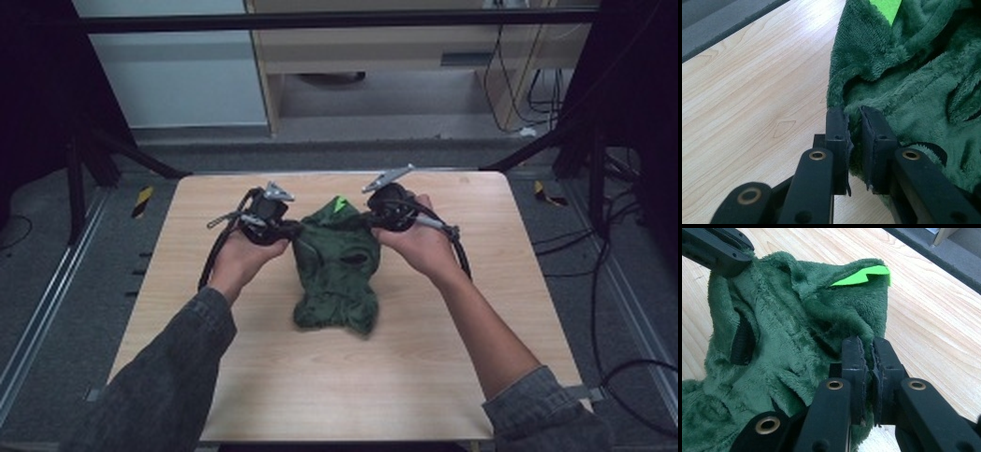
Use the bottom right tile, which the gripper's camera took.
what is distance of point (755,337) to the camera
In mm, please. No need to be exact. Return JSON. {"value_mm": 147}
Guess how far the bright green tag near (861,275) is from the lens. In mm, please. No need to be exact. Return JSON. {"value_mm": 124}
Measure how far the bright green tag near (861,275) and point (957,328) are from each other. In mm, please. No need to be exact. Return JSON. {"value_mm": 209}
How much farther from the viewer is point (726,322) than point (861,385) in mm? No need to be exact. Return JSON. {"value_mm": 60}
